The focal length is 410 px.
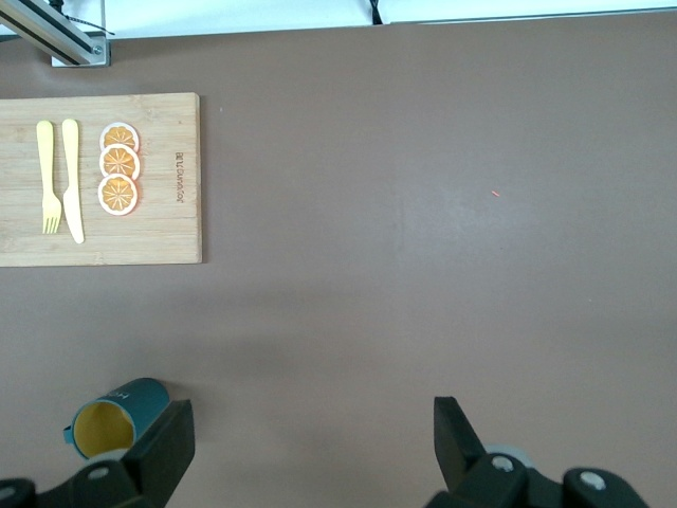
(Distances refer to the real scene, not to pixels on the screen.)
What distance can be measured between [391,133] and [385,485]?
0.49 meters

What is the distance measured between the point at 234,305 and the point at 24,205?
0.32 m

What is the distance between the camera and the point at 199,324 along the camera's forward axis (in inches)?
22.96

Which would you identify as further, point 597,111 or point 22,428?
point 22,428

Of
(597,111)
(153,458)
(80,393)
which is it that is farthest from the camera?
(80,393)

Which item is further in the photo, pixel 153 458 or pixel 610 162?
pixel 610 162

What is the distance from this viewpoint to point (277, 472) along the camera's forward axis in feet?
1.91

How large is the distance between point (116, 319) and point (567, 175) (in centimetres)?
66.7

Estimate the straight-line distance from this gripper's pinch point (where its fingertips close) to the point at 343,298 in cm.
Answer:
41.1

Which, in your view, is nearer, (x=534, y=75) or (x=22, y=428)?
(x=534, y=75)

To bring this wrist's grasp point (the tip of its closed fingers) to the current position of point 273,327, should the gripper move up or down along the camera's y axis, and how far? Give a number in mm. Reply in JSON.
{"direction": "down", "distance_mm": 42}

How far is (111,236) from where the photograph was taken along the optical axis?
0.57 metres

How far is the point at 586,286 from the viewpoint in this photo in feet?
1.83

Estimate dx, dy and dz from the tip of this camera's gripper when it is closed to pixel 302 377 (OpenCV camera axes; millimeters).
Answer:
(-44, 112, 414)

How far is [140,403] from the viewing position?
20.42 inches

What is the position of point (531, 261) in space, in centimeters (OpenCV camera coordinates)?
(26.3, 0.9, 56.2)

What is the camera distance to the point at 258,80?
1.889 feet

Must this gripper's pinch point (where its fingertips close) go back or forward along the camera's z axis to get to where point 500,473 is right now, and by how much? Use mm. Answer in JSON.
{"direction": "back", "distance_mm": 64}

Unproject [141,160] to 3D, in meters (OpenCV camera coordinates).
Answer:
(-0.277, -0.132, 0.565)

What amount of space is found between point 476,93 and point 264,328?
44.0 centimetres

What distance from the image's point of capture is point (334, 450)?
22.74 inches

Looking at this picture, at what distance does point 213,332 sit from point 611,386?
1.841ft

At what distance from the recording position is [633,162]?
554 millimetres

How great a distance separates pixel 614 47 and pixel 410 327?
0.47 m

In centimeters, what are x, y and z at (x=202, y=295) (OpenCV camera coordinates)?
(-19.7, 5.7, 58.2)

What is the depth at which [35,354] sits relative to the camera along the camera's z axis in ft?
1.95

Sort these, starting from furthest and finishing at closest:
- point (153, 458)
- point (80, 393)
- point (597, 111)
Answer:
1. point (80, 393)
2. point (597, 111)
3. point (153, 458)
